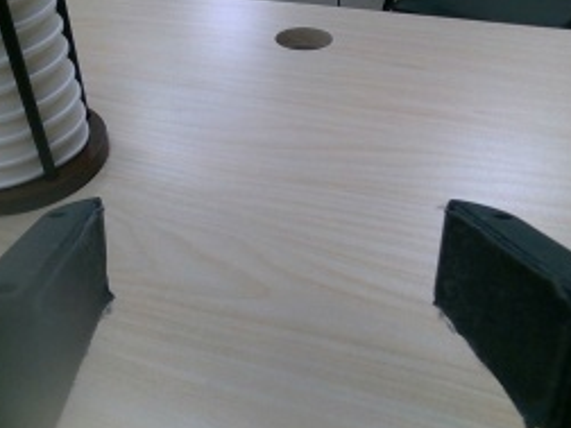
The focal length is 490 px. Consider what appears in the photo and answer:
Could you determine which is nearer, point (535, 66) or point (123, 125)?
point (123, 125)

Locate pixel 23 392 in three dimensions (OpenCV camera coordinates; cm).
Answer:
(-3.8, 2.6, 6.9)

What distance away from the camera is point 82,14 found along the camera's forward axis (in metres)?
0.466

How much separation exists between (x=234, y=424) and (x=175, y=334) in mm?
45

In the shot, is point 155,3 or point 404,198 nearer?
point 404,198

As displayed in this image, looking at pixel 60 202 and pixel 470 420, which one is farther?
pixel 60 202

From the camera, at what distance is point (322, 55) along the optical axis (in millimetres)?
400

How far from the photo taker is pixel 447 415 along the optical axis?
0.584 ft

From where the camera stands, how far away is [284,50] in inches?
15.96

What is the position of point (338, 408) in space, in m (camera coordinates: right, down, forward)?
(0.018, 0.069, 0.178)

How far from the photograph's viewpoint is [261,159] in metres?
0.290

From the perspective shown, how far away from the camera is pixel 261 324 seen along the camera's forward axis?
0.665 feet

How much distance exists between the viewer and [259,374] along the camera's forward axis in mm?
186

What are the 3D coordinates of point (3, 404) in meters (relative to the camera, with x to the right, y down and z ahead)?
(-0.042, 0.028, 0.069)

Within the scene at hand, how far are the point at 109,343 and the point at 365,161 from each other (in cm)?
17.3

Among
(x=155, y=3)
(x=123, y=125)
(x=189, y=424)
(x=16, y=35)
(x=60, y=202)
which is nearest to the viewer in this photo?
(x=189, y=424)

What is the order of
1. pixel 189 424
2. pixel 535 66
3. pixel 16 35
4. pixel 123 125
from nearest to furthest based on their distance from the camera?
pixel 189 424
pixel 16 35
pixel 123 125
pixel 535 66

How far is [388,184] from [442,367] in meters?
0.111

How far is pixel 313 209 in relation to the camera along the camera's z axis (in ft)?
0.845

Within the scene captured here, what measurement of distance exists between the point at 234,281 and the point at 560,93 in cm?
27.3

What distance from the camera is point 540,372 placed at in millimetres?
78

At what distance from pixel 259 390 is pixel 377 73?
0.269 metres

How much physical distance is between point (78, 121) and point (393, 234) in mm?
180
